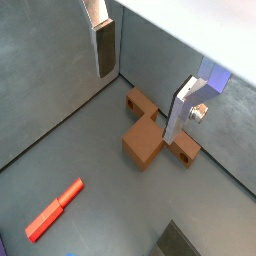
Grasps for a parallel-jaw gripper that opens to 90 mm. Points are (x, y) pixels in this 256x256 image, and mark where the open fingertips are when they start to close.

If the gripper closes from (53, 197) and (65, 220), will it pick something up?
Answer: Yes

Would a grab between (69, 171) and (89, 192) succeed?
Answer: No

